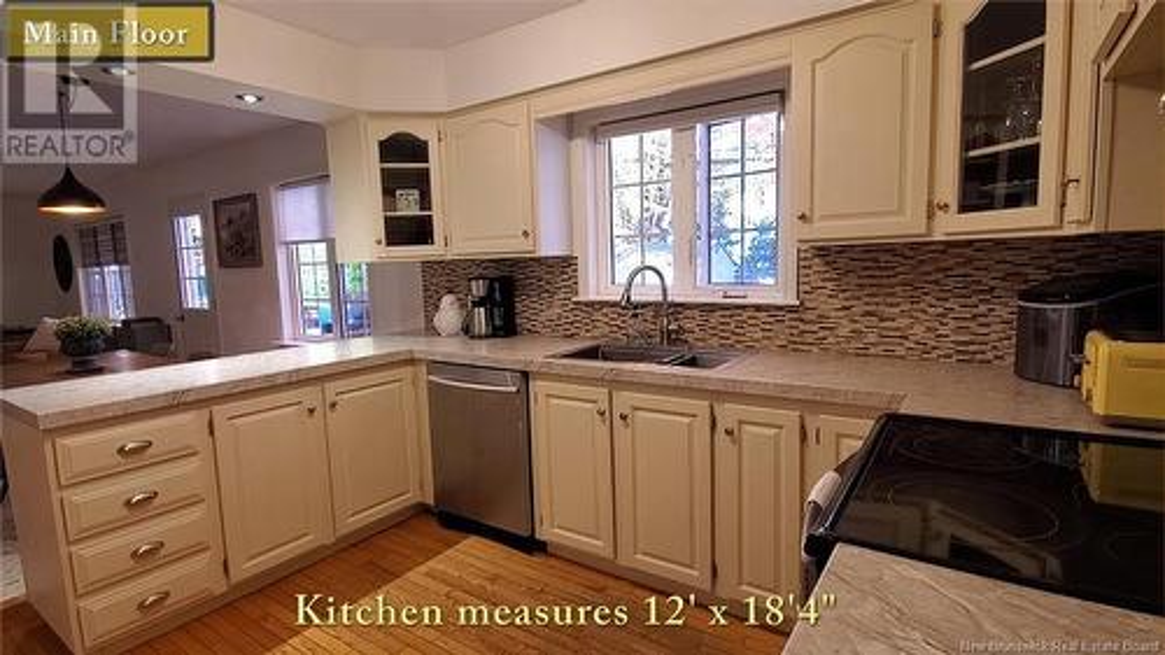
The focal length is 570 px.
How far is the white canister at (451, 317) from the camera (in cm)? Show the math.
Opposite edges: (448, 293), (448, 336)
Physical size ~ 23.5 cm
Apparent size = 336 - 293 = 43 px
Distance = focal length * physical size / apparent size = 570 * 23.5 / 43 = 311.5 cm
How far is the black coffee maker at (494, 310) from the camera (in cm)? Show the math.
Opposite edges: (491, 275), (491, 337)
Physical size ~ 32.2 cm
Apparent size = 337 - 275 = 62 px
Distance = focal length * physical size / apparent size = 570 * 32.2 / 62 = 296.0 cm
